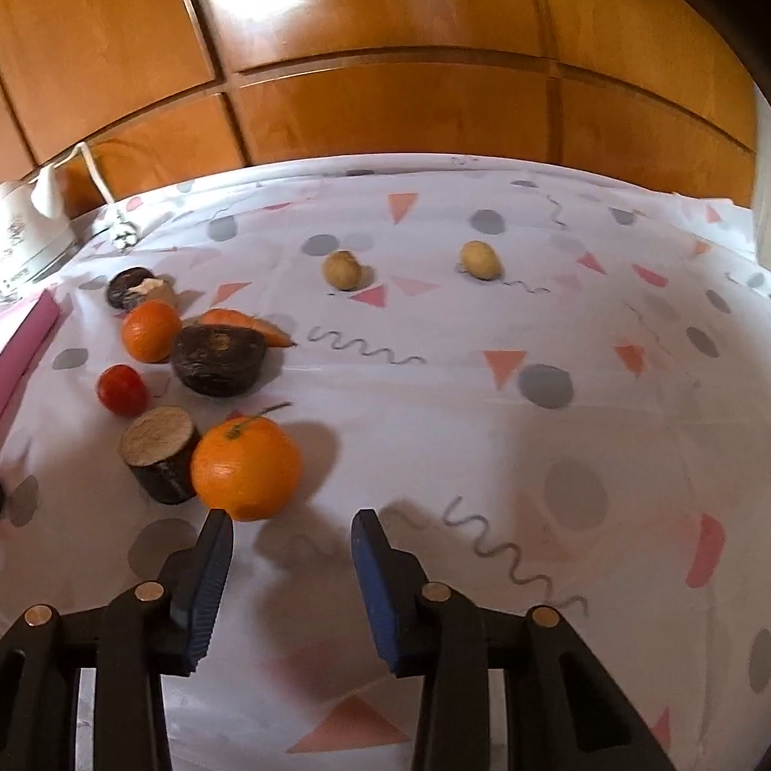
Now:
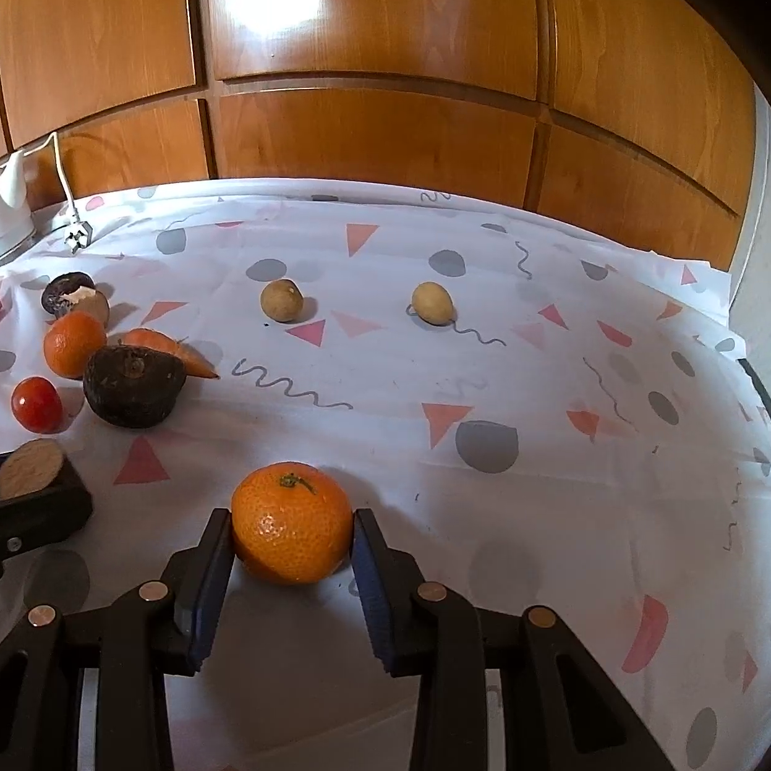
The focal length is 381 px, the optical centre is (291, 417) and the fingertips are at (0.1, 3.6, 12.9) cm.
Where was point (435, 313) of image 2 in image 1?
[483, 269]
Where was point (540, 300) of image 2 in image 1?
[577, 249]
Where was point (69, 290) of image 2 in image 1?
[134, 284]
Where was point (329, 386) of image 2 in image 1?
[400, 342]
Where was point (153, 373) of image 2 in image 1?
[237, 345]
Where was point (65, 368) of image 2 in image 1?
[146, 354]
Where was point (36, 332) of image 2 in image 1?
[106, 327]
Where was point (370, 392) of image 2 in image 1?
[437, 345]
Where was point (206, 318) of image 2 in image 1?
[272, 294]
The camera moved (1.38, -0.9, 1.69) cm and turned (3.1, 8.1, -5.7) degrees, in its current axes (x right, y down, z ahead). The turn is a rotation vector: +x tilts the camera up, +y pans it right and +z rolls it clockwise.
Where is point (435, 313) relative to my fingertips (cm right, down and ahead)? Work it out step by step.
Match in image 1: (483, 269)
Lens distortion: too large to triangulate
Depth by eye ≈ 21.3 cm
Right of the camera ≈ 8.7 cm
Down from the camera ≈ -6.3 cm
Offset = (right, down, depth) - fingertips = (8.7, -6.3, 21.3) - (0.1, 3.6, 12.9) = (8.6, -9.9, 8.4) cm
Between the fingers? no
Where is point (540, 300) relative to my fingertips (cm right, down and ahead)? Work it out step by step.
Match in image 1: (577, 249)
Lens distortion: too large to triangulate
Depth by eye ≈ 23.4 cm
Right of the camera ≈ 19.0 cm
Down from the camera ≈ -8.9 cm
Offset = (right, down, depth) - fingertips = (19.0, -8.9, 23.4) - (0.1, 3.6, 12.9) = (18.9, -12.5, 10.5) cm
Between the fingers? no
